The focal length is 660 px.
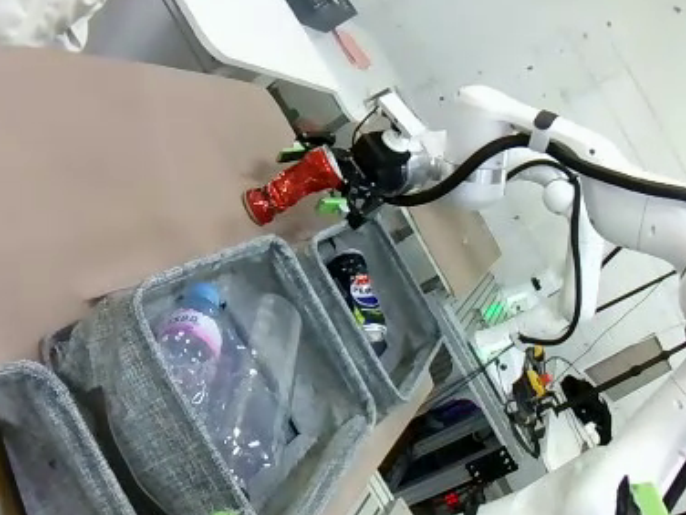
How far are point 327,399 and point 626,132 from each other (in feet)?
8.885

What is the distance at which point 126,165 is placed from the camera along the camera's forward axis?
2.205 feet

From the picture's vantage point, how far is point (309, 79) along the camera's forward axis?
4.690 feet

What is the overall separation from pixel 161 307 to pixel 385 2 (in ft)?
9.441

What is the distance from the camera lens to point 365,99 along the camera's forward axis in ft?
7.209

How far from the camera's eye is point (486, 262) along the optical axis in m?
2.529

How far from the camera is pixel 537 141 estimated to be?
879 millimetres

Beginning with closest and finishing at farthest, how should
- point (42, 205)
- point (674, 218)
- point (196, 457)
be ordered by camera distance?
point (196, 457) → point (42, 205) → point (674, 218)

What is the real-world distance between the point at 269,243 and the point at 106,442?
278 millimetres

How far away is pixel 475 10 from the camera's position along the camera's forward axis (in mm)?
3015

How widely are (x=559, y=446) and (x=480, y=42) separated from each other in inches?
74.58

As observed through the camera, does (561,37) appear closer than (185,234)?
No

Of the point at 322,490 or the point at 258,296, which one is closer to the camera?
the point at 322,490

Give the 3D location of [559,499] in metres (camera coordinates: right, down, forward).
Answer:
(0.296, 0.319, 0.820)

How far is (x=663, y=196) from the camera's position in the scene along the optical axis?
2.534 feet

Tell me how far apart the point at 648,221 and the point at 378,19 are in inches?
103.06

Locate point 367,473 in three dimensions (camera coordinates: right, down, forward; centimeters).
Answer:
(3.1, 25.8, 76.2)

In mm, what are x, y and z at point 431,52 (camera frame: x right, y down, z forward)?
(435, -1012, 3136)

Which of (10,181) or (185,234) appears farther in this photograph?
(185,234)

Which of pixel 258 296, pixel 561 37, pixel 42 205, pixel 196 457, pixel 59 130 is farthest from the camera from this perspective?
pixel 561 37

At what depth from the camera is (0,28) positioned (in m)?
0.584

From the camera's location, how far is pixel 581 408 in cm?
287.7

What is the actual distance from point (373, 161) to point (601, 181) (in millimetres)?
304
